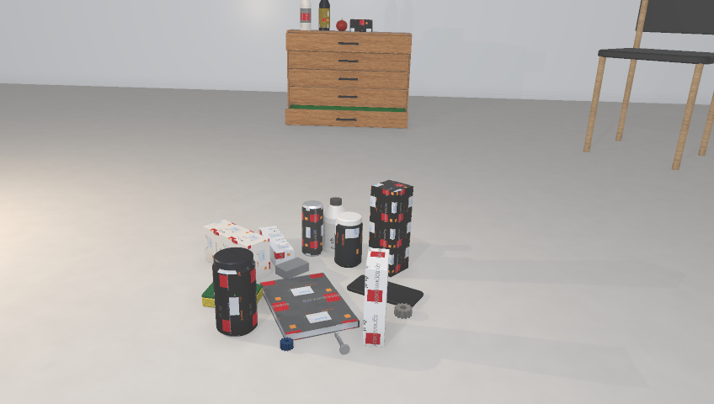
Who is nearer to the camera, the jar at (348,239) or the box at (375,297)?
The box

I'd like the distance from the camera to the can at (312,228). [metres] A rough figure will do.
1.3 metres

what is distance of the spot at (328,43) to the camera
[metres] A rough figure will do.
2.8 metres

